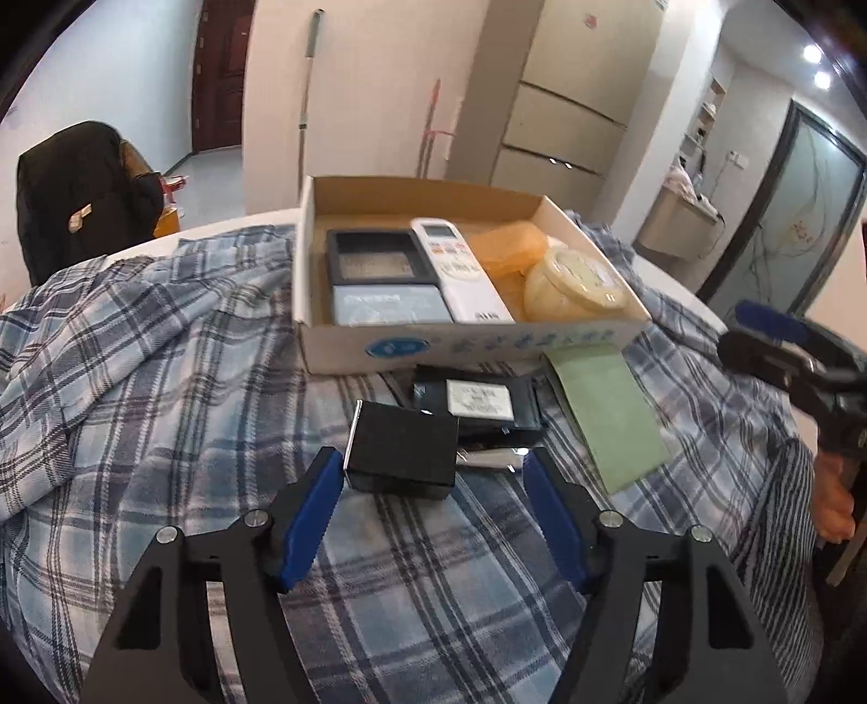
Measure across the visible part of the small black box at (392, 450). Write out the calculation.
Real size ≈ 4.0 cm
Endpoints: (348, 444), (455, 460)
Size in pixels = sqrt((455 - 348)^2 + (460 - 444)^2) = 108 px
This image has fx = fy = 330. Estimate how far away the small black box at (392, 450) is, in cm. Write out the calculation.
Depth = focal length * real size / size in pixels = 330 * 4.0 / 108 = 12.2 cm
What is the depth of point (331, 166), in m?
1.23
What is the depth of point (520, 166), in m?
1.01
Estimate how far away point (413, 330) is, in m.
0.15
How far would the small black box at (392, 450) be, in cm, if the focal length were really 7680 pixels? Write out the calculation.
Depth = focal length * real size / size in pixels = 7680 * 4.0 / 108 = 284.4 cm
